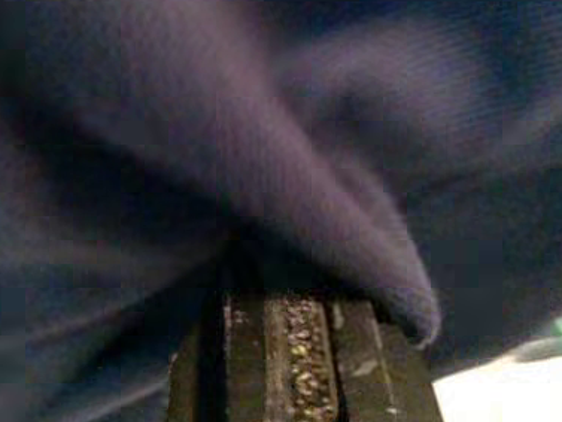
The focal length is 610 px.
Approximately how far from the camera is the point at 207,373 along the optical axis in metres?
0.071

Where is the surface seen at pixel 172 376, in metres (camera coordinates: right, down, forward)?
(-0.013, 0.020, 0.075)

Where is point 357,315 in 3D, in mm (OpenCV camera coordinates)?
(9, 13, 77)

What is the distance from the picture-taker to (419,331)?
8.5 cm

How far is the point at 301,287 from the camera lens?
0.253ft

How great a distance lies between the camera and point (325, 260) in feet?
0.254

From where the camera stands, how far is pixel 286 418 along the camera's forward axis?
0.068 meters

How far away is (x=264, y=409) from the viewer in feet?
0.222

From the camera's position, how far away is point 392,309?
8.1 centimetres

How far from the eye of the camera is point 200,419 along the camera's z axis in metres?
0.069

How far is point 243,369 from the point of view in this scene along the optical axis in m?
0.070
